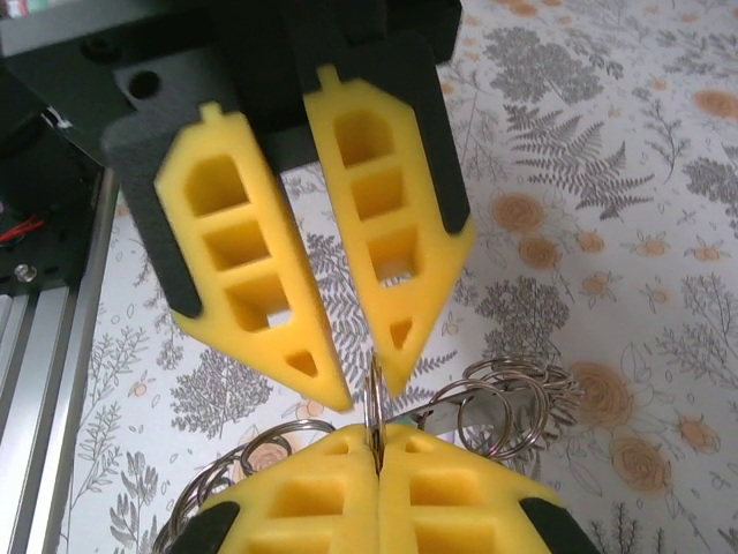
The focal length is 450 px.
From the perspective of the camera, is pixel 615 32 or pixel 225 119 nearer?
pixel 225 119

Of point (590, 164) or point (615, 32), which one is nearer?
point (590, 164)

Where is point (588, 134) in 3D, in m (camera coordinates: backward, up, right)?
(-0.396, 0.126, 0.192)

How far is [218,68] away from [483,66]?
1.473ft

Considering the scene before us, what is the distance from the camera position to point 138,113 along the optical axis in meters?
0.08

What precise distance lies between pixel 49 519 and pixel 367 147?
0.925 feet

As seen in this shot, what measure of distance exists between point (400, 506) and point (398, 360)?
3.2 centimetres

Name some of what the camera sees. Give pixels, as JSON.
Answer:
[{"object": "keyring", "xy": [498, 398]}]

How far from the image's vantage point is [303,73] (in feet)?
0.27

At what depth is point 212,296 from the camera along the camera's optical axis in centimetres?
8.5

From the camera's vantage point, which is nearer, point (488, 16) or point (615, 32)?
point (615, 32)

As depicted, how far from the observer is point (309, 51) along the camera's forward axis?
0.273 ft

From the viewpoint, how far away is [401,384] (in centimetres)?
9.2

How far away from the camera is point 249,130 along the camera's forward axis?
0.08 meters

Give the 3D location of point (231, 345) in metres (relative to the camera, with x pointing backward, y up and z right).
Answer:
(-0.087, -0.013, -0.027)

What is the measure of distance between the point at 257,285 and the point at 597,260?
0.964 ft

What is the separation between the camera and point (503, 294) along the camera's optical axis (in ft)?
1.01

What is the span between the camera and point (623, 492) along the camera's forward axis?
9.19 inches
